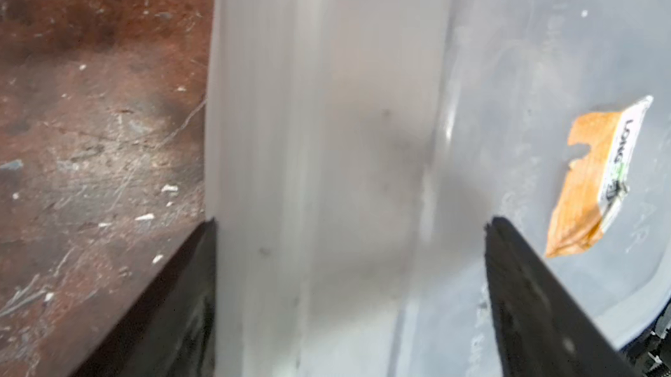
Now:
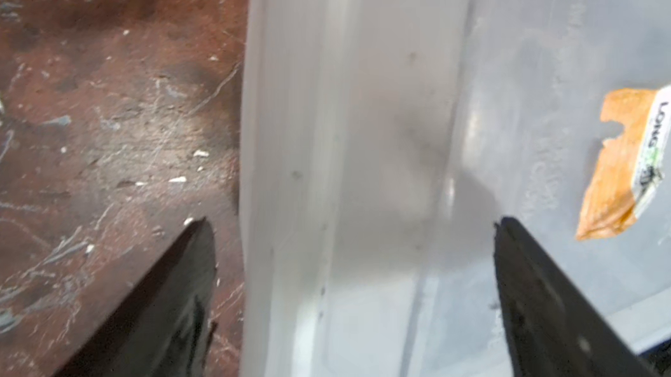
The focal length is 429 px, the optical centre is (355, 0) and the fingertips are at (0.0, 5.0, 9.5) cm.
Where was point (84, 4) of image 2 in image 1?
[34, 39]
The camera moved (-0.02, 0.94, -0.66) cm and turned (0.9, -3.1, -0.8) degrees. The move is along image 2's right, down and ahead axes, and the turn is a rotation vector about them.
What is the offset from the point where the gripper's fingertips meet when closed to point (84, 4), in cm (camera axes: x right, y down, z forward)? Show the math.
Same point in image 1: (34, 39)
Lens distortion: small
With the camera's turn undone = (34, 39) rotated by (-0.9, 3.1, 0.8) degrees = (68, 40)
Parallax in y = 40 - 4 = 36 px
Pixels from centre = 40 - 0 = 40 px
Depth = (focal length × move down - pixels from centre × move ahead) / parallax = (429 × 0.94 - 40 × (-0.66)) / 36 = (403.26 - (-26.4)) / 36 = 429.66 / 36 = 11.9 cm
Right of the camera = (x - centre x) × depth / focal length = (84 - 355) × 11.9 / 429 = -7.5 cm
Down from the camera = (y - centre y) × depth / focal length = (4 - 0) × 11.9 / 429 = 0.1 cm
From the fingertips = (right, down, depth) - fingertips = (-7.5, 0.1, 11.9) - (0.0, 5.0, 9.5) = (-7.5, -4.9, 2.4) cm
Between the fingers? no
